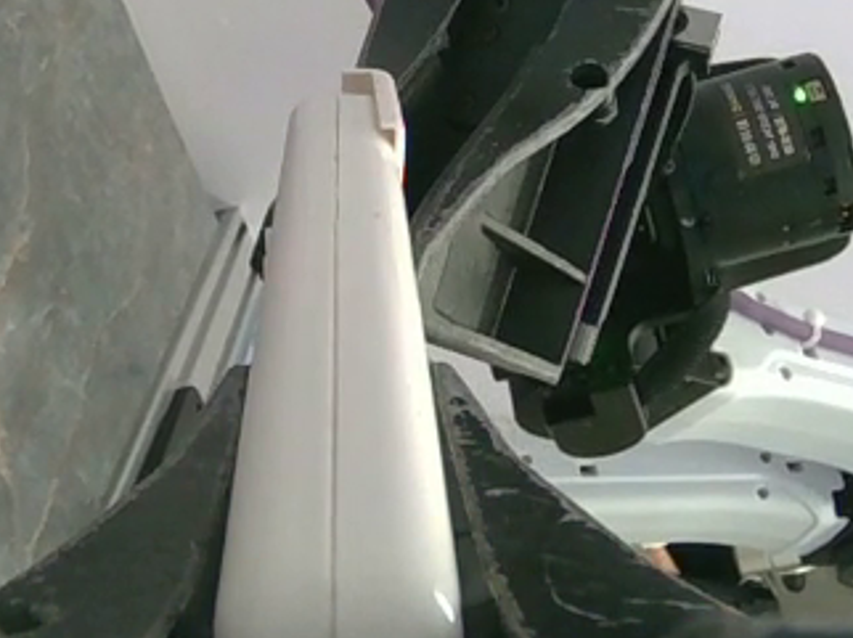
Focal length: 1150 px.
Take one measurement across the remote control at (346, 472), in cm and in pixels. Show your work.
Actual span ≈ 1.6 cm
Edges: (234, 472), (443, 472)
Apparent span = 443 − 234 = 209 px
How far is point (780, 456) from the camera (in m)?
0.52
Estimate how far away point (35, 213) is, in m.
0.54
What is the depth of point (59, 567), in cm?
8.4
